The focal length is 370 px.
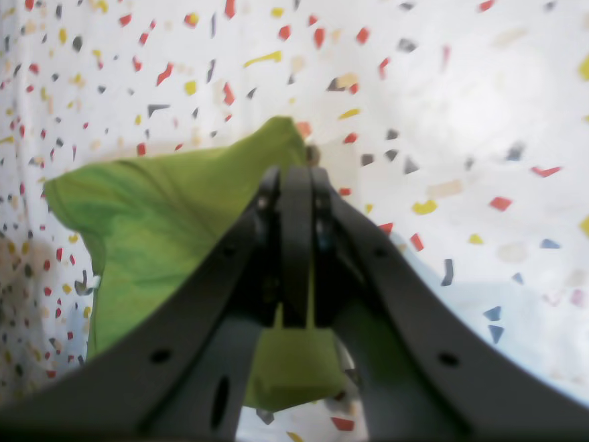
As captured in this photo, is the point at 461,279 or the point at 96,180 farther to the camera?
the point at 96,180

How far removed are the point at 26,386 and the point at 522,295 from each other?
46.8 cm

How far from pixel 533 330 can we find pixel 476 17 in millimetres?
158

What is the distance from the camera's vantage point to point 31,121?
14.05 inches

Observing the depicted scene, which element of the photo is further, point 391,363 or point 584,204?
point 584,204

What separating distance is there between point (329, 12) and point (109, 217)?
19.3cm

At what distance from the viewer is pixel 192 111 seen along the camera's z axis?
267 mm

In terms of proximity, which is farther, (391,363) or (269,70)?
(269,70)

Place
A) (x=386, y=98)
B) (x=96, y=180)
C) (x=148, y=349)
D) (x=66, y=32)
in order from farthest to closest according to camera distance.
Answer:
(x=66, y=32) > (x=96, y=180) > (x=386, y=98) > (x=148, y=349)

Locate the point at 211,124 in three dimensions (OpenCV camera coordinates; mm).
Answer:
(-58, -68, 260)

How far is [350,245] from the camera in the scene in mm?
88

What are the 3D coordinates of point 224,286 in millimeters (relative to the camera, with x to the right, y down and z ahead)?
(-14, 13, 75)

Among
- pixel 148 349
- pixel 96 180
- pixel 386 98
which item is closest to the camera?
pixel 148 349

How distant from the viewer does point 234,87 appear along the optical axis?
0.250 m

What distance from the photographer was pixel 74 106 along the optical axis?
32.7 centimetres

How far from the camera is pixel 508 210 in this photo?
0.179 metres

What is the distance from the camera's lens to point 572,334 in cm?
17.0

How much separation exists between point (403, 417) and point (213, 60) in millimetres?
252

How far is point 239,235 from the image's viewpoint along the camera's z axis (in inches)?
3.56

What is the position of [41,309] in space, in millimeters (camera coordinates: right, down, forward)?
(-251, 88, 367)

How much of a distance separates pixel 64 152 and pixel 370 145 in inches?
11.07

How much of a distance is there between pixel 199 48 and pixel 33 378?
0.369 meters

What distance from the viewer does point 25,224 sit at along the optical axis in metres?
0.370
